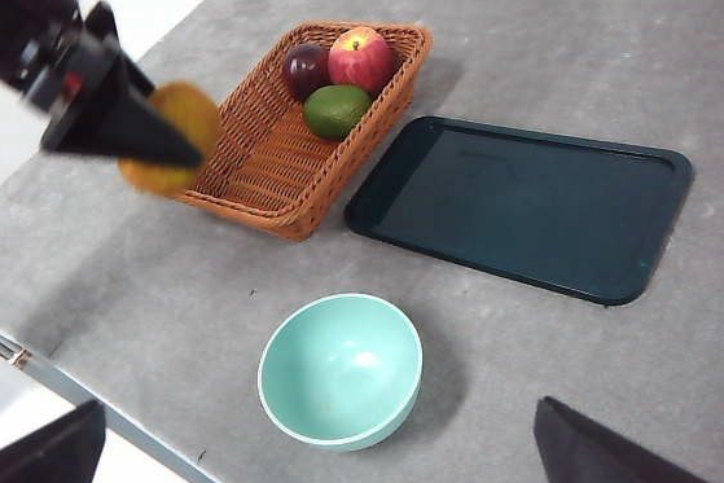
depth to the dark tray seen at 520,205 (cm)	51.1
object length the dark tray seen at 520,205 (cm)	26.8
